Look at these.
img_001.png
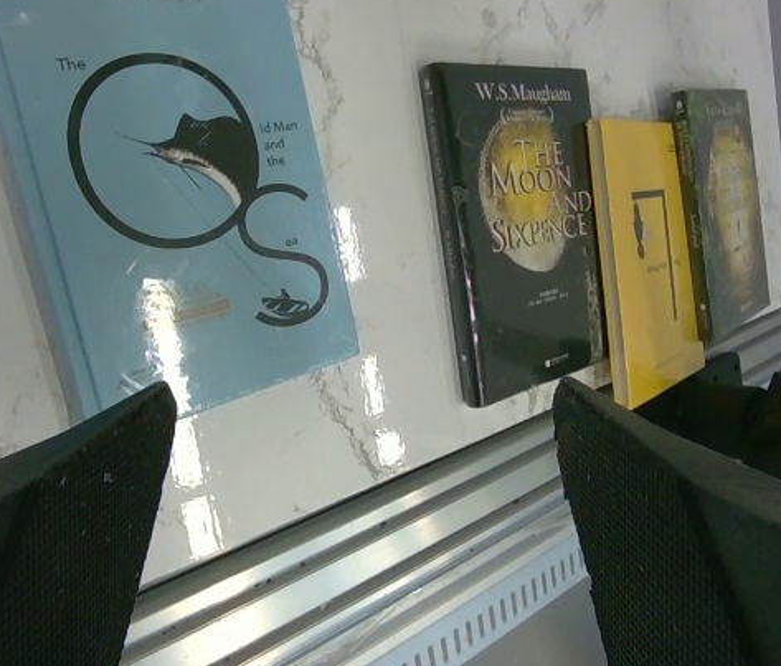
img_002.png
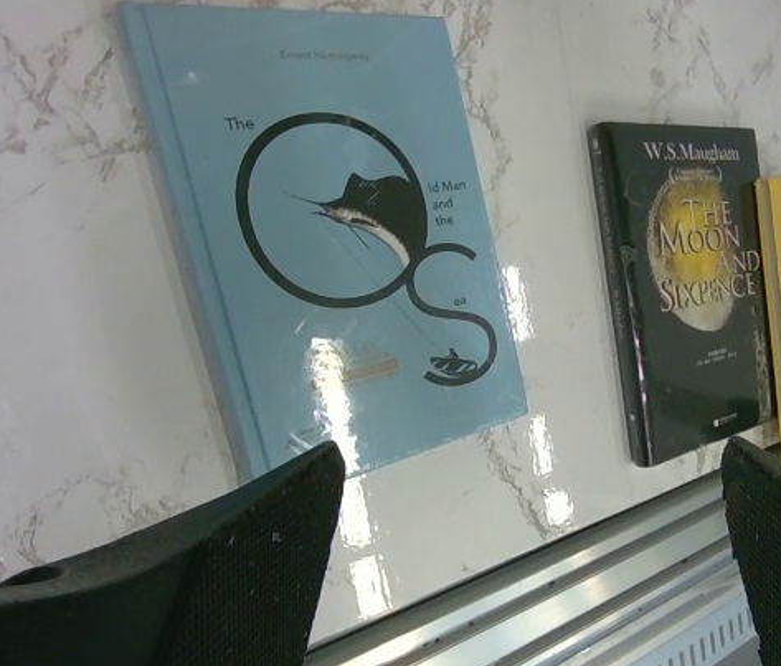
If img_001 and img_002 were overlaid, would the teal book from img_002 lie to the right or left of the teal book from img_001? right
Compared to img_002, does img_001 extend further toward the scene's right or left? right
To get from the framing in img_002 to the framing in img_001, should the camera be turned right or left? right
